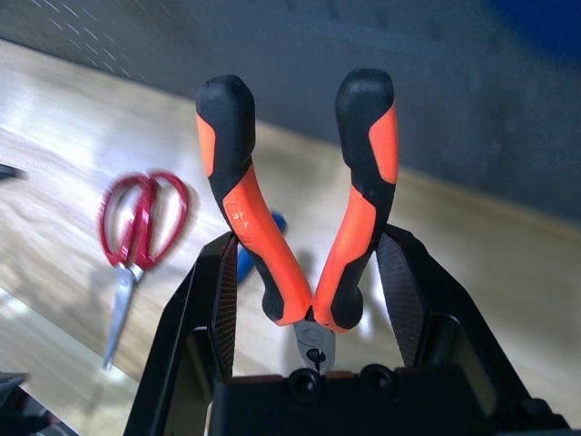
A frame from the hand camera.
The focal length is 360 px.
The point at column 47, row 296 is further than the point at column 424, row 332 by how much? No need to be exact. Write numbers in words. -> twenty-four centimetres
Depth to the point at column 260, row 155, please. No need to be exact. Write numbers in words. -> thirty-two centimetres
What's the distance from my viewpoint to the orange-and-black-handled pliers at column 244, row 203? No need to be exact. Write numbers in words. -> ten centimetres
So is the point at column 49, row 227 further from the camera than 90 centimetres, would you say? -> no
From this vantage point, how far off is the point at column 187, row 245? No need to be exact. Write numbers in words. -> thirty-one centimetres
